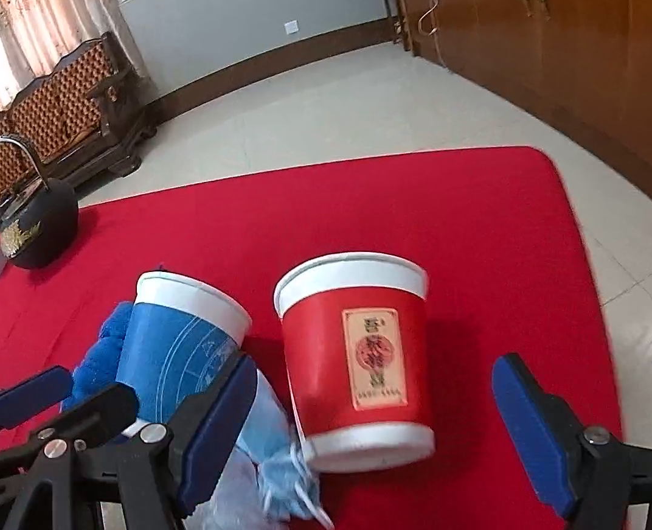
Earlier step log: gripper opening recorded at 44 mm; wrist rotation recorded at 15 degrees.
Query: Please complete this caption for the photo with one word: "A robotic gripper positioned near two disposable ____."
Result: Cups
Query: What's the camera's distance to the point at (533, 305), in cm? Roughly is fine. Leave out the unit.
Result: 18
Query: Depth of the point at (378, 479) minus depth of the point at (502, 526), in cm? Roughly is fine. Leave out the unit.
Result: 3
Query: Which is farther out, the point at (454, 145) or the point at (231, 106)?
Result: point at (231, 106)
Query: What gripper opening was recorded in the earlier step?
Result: 44 mm
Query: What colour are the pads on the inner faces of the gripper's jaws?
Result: The pads on the inner faces of the jaws are blue.
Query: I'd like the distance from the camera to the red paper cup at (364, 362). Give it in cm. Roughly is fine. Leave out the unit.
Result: 14
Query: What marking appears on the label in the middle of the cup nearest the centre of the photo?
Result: The label bears dark vertical characters and a round red emblem.
